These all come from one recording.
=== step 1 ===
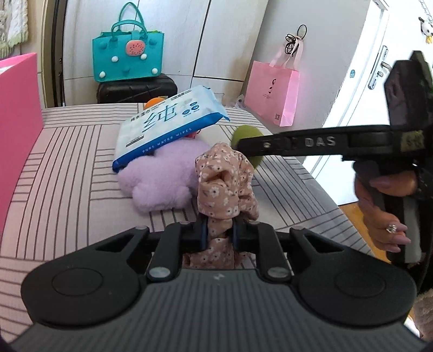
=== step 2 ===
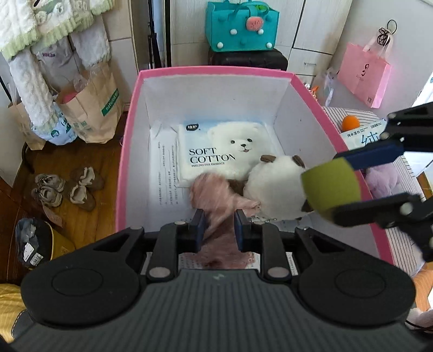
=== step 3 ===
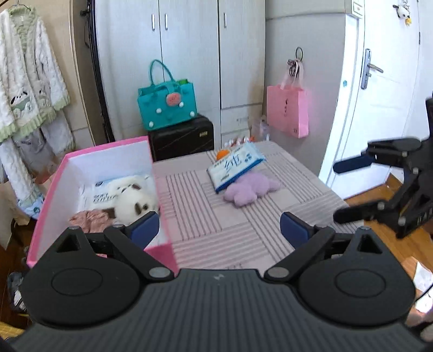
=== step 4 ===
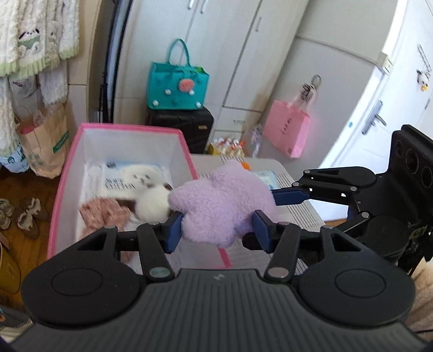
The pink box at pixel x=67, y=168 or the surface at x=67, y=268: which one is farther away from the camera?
the pink box at pixel x=67, y=168

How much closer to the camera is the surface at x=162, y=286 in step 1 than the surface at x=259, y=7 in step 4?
83.3 centimetres

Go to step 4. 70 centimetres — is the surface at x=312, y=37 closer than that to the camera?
no

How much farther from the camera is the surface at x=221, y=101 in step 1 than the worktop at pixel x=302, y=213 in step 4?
71.8 centimetres

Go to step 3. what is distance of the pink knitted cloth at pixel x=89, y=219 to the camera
29.4 centimetres

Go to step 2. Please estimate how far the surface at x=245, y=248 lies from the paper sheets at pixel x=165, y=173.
18.0 centimetres

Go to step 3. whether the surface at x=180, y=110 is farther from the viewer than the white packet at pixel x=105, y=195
yes

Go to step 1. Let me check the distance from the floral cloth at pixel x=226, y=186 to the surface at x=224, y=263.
4.6 centimetres

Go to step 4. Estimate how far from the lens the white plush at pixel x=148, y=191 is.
31.4 centimetres

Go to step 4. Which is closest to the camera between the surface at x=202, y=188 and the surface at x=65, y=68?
the surface at x=202, y=188

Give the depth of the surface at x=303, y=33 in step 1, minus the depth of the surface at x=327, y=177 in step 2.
60.1 centimetres

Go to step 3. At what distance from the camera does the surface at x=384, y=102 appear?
85.5 centimetres

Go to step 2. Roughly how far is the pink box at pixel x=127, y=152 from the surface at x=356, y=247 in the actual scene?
22.7 centimetres

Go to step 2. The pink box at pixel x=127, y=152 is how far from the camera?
15.1 centimetres

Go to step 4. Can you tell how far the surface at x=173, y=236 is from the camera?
11.5 centimetres

